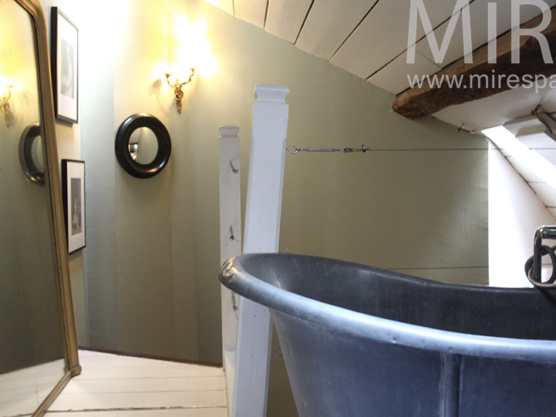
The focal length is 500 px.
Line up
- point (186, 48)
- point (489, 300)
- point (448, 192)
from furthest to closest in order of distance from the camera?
point (186, 48), point (448, 192), point (489, 300)

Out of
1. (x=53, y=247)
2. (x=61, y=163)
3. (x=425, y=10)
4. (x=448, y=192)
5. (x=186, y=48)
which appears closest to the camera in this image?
(x=425, y=10)

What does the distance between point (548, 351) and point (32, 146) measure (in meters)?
1.67

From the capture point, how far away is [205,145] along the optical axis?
3.18 metres

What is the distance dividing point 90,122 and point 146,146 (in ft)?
1.19

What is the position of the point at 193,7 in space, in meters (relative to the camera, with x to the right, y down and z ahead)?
(-0.53, -1.27, 3.15)

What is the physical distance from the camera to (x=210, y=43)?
120 inches

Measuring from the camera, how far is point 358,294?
1.10 metres

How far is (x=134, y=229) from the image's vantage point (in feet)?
9.12

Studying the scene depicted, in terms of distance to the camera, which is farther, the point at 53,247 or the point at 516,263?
the point at 516,263

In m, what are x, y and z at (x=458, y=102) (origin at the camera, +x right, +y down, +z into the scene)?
(0.71, -0.42, 1.94)

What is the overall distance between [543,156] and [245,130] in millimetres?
1638

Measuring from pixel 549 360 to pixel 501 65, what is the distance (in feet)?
3.92

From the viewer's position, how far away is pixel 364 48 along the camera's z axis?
2047mm

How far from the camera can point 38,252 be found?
1688 mm

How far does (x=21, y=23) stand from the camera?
1.67 metres

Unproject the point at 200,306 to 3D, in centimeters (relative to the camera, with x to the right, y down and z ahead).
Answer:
(-50, 64, 325)

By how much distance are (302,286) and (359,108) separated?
5.80 ft

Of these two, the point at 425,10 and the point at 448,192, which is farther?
the point at 448,192

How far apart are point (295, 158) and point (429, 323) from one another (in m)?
1.80

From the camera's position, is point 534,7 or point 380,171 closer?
point 534,7

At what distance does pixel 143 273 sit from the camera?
113 inches

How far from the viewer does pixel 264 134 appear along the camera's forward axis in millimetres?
1180
